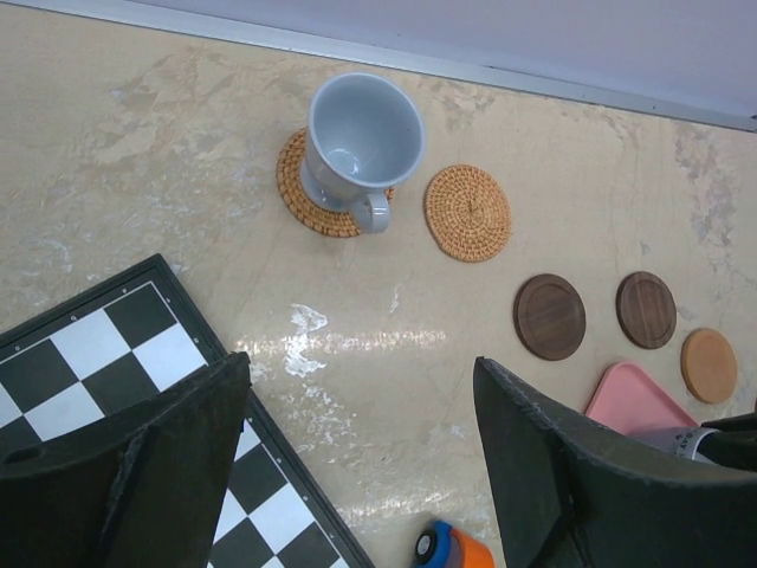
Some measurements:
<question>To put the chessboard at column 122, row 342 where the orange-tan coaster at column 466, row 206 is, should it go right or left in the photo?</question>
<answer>right</answer>
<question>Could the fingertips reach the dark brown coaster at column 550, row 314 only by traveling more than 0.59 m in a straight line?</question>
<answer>no</answer>
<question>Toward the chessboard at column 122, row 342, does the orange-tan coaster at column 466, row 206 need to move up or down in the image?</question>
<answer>down</answer>
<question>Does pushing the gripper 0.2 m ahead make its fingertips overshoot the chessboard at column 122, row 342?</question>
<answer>yes</answer>
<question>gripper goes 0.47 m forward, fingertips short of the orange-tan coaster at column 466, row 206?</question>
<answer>no</answer>
